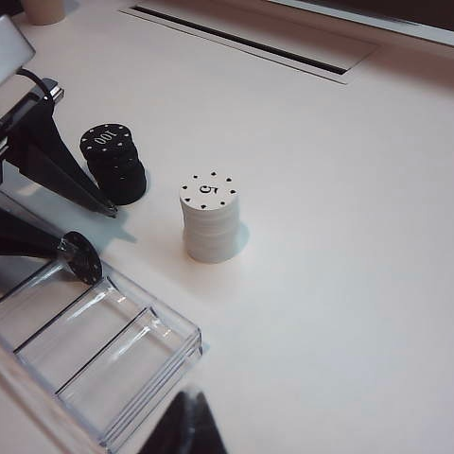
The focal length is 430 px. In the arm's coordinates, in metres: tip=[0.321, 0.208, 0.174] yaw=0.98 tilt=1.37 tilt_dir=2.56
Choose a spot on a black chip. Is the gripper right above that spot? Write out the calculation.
Black chip: at (82, 258)
Where the gripper would land: below the picture
Error right in the picture ≈ -0.095 m
Error up in the picture ≈ 0.145 m
Picture right, in the arm's axes = (cos(yaw), sin(yaw)) = (cos(0.98), sin(0.98)) = (0.557, 0.830)
Picture up, in the arm's axes = (-sin(yaw), cos(yaw)) = (-0.830, 0.557)
Move = error right × picture right + error up × picture up = -0.095 × (0.557, 0.830) + 0.145 × (-0.830, 0.557) = (-0.173, 0.002) m
Goal = tip + move = (0.321, 0.208) + (-0.173, 0.002) = (0.148, 0.210) m
Length of the move = √((-0.173)² + 0.002²) = 0.173 m
Lined up (within 0.02 m)? 0.173 ≥ 0.02, so no
